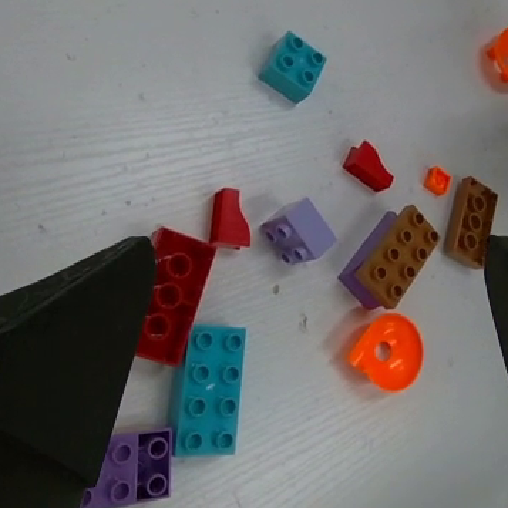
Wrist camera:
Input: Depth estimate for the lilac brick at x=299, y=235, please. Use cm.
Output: 31.6cm.
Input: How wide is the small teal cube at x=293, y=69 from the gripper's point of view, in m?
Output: 0.033m.
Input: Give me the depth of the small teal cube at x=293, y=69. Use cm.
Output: 35.2cm.
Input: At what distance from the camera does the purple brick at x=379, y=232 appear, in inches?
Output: 14.6in.
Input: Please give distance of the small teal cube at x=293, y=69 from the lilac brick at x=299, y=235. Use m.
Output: 0.108m.
